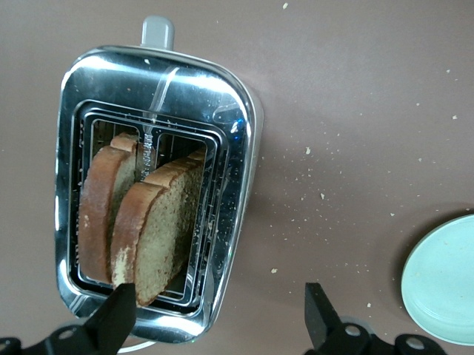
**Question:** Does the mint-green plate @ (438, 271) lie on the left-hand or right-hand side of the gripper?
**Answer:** Right

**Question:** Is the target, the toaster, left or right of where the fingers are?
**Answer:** Left

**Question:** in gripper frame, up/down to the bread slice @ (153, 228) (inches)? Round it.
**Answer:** Up: 1 inch

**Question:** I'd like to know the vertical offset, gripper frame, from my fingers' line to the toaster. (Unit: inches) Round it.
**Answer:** Up: 4 inches

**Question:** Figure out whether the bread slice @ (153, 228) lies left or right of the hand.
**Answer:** Left

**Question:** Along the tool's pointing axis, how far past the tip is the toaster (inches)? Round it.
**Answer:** 2 inches

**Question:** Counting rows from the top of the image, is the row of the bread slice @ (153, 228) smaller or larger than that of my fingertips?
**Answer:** Smaller

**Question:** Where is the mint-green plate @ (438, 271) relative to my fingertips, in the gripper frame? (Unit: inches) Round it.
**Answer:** Right: 11 inches / down: 3 inches / forward: 9 inches

